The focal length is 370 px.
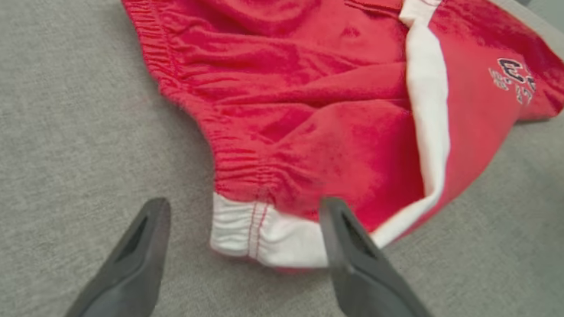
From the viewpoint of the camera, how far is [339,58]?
213 millimetres

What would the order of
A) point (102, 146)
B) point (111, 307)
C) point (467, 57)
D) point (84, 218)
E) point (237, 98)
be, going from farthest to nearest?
point (467, 57) > point (237, 98) > point (102, 146) > point (84, 218) > point (111, 307)

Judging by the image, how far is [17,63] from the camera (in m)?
0.173

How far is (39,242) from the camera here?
4.86 inches

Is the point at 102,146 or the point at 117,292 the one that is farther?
the point at 102,146

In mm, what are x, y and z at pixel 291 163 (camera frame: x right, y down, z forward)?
(3, 2, 138)

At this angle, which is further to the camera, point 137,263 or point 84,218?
point 84,218

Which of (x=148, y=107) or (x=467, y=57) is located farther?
(x=467, y=57)

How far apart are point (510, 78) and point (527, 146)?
0.059 m

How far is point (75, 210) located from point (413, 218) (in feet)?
0.418

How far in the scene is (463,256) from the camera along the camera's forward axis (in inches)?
7.66

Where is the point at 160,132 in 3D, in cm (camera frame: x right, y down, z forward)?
(-5.6, -1.2, 17.2)

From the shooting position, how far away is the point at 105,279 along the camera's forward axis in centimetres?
7.1

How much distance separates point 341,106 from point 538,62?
0.672ft

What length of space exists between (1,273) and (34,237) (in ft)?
0.050

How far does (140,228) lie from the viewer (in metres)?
0.088

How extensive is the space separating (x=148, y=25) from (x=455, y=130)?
0.532 feet

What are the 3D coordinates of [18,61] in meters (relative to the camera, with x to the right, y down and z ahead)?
(-0.128, -0.048, 0.175)

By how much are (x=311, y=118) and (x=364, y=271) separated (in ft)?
0.320

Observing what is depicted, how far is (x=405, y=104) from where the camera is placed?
0.192 metres

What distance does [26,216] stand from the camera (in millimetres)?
127

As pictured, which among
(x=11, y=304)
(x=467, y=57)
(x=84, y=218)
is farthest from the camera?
(x=467, y=57)

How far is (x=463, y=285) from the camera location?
0.603ft
